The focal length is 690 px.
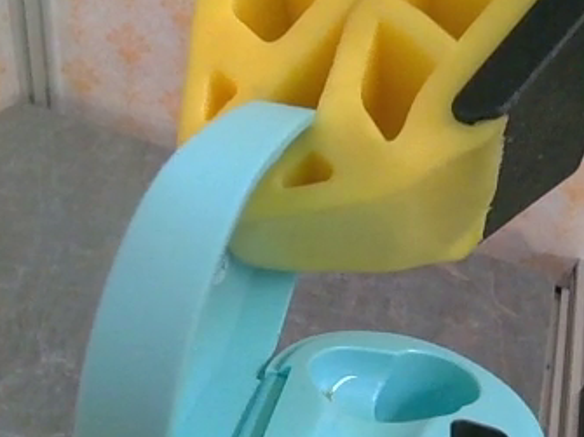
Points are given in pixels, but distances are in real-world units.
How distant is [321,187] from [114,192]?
72.5cm

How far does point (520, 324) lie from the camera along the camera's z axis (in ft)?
2.238

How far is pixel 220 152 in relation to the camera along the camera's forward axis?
6.9cm

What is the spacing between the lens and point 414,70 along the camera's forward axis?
87 mm

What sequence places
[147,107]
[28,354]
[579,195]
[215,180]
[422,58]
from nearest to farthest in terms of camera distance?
[215,180] → [422,58] → [28,354] → [579,195] → [147,107]

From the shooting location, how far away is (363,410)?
0.097 metres

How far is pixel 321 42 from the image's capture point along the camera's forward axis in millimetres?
89

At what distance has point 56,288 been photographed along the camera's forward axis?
645 millimetres

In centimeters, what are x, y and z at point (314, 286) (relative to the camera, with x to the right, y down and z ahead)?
(2.4, 6.9, 69.2)

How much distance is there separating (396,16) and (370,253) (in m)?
0.030

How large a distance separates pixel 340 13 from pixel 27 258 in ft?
2.108

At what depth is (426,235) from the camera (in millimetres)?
92

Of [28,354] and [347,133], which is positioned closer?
[347,133]

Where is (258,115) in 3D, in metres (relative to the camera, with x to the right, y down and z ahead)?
(-0.004, -0.011, 0.079)

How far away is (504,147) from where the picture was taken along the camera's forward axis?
84 millimetres

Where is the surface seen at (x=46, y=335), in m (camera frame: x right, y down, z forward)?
(-0.206, 0.100, 0.596)

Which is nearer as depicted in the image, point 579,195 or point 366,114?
point 366,114

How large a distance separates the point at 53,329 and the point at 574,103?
57.3 centimetres

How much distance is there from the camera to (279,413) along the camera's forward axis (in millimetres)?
85

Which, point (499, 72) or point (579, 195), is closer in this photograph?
point (499, 72)

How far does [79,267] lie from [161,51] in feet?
1.065

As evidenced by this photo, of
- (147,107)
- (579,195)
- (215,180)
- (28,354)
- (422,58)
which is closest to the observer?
(215,180)

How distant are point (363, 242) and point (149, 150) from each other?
2.631 ft
